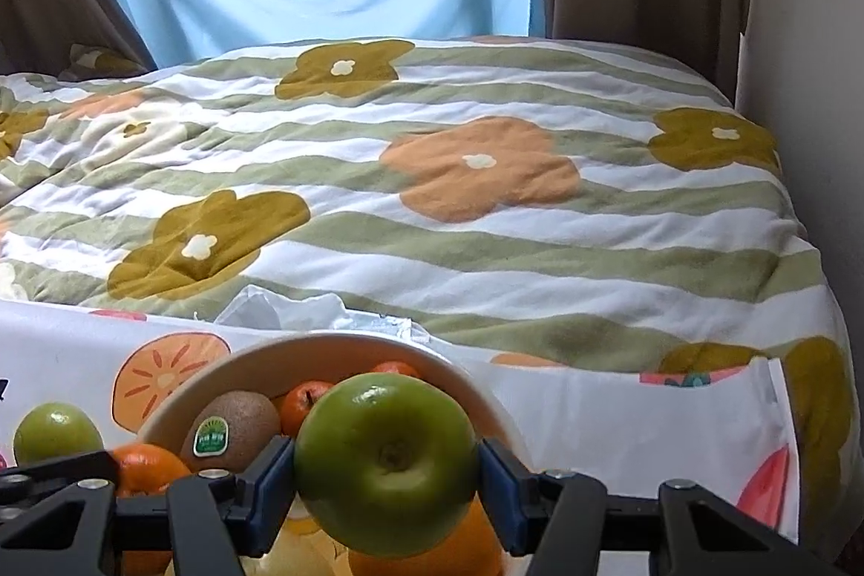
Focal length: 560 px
With left and right reversed by mistake, which of the kiwi or the green apple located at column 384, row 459 would be picked as 'the one on the left'?
A. the kiwi
B. the green apple
B
If I drag the kiwi straight toward the green apple, which way does it move in the image, left or right?
A. right
B. left
A
Using a camera frame where z increases straight out from the lens, is the z value of the green apple smaller than that of the kiwi?
A. yes
B. no
A
Moving straight from the camera at a steady speed, which of the green apple or the kiwi would be reached sooner?
A. the kiwi
B. the green apple
B
